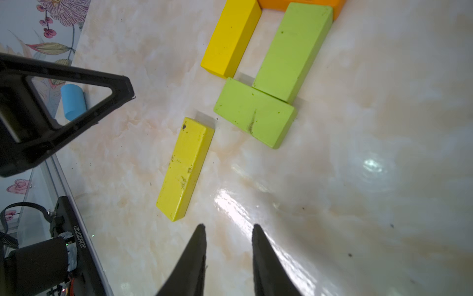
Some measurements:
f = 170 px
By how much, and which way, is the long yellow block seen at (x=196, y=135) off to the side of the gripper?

left: 0.034 m

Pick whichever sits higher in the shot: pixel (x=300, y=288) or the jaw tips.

the jaw tips

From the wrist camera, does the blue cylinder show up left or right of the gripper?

left

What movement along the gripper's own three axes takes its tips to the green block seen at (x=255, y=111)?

right: 0.016 m, then up: 0.052 m, then forward: 0.059 m

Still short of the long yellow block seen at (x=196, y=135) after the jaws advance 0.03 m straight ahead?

yes

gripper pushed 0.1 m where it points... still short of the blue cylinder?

yes

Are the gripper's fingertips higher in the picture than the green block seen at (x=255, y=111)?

no

